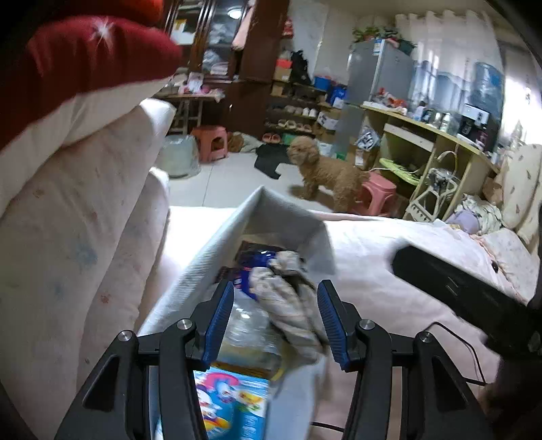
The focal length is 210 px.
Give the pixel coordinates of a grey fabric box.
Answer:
[217,237]

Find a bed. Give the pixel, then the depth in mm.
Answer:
[390, 244], 435 mm

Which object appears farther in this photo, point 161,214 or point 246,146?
point 246,146

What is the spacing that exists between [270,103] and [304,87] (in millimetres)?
410

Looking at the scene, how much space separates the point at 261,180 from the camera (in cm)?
134.0

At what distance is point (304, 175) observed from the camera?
1.178m

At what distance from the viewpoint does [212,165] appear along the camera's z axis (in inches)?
55.81

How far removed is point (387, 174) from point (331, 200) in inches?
18.44

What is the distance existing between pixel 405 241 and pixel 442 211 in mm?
660

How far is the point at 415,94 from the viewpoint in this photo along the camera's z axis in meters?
1.215

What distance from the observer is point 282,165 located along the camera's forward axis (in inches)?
64.49

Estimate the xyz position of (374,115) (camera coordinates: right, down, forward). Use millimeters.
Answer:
(766, -876, 1290)

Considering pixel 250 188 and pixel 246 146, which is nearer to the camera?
pixel 250 188

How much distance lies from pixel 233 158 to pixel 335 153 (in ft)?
2.918

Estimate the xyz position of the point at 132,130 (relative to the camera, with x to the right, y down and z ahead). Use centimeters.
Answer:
(-14.5, -10.1, 15.8)

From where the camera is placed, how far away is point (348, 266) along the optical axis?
34.8cm

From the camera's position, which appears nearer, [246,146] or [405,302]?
[405,302]

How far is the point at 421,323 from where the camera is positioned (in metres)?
0.270

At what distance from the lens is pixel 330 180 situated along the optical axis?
1.068 meters
